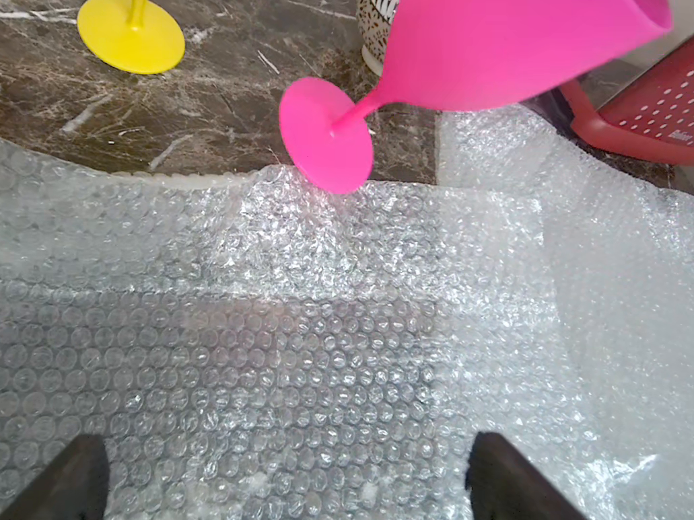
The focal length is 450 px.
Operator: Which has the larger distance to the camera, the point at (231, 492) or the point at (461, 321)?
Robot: The farther one is the point at (461, 321).
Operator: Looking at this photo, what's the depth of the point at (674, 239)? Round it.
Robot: The depth is 48cm.
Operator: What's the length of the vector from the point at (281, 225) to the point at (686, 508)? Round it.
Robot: My estimate is 33cm.
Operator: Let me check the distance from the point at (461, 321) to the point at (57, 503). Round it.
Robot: Around 29cm.
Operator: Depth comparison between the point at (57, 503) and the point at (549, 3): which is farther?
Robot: The point at (549, 3) is the more distant one.
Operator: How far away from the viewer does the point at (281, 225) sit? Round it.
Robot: I'd estimate 27cm.
